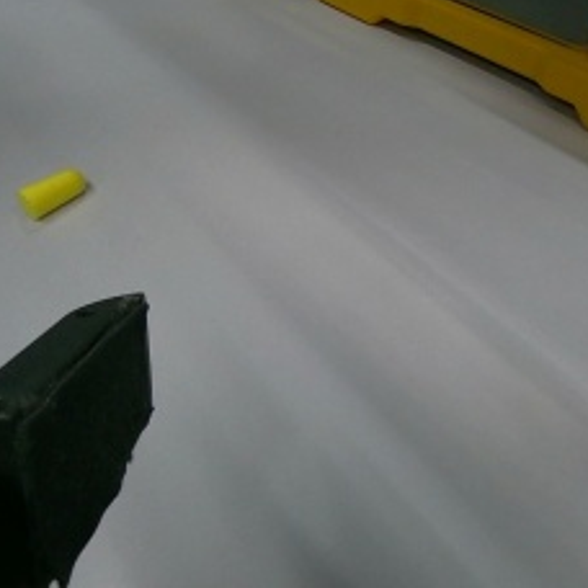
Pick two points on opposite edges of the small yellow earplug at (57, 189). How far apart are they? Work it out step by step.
Real size ~ 2.5 cm
Edges: (23, 207), (83, 177)
Apparent size = sqrt((83 - 23)**2 + (207 - 177)**2) = 67 px
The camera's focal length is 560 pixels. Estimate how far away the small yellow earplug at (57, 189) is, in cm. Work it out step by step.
Distance = focal length * real size / apparent size = 560 * 2.5 / 67 = 20.9 cm
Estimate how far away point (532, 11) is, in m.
0.260
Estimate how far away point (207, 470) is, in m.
0.149
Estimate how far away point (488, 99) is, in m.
0.270
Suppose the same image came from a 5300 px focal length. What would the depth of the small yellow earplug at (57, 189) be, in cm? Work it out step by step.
Distance = focal length * real size / apparent size = 5300 * 2.5 / 67 = 197.8 cm
